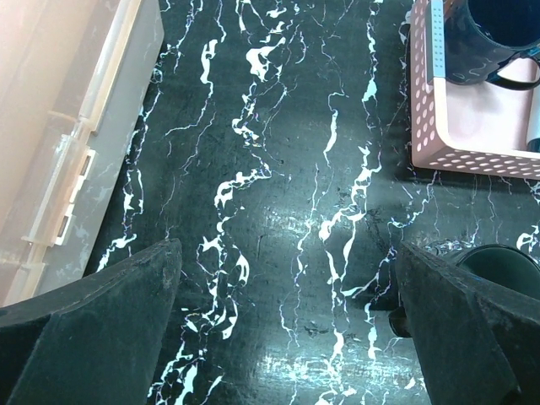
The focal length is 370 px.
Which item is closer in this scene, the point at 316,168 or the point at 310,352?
the point at 310,352

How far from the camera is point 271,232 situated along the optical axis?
0.359 meters

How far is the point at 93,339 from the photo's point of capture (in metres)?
0.087

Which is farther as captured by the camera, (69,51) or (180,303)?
(180,303)

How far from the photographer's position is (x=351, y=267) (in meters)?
0.356

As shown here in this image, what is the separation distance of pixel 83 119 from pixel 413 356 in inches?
13.65

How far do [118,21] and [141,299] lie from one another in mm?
227

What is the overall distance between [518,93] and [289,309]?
35.6 cm

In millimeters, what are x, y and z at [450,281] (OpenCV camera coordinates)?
(50, 22, 97)

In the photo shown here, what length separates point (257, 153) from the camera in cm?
37.4

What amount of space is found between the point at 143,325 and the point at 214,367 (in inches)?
9.63

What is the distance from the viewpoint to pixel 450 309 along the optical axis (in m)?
0.097

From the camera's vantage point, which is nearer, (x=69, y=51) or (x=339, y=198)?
(x=69, y=51)

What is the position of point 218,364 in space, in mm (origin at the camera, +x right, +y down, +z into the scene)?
(-47, 148, 334)

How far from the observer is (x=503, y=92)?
0.401 metres

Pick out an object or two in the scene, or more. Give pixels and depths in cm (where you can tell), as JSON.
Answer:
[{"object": "pink basket", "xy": [524, 164], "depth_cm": 32.8}, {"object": "dark blue mug", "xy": [499, 34]}]

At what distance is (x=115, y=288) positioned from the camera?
9.7cm

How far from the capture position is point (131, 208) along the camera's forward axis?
1.173 ft
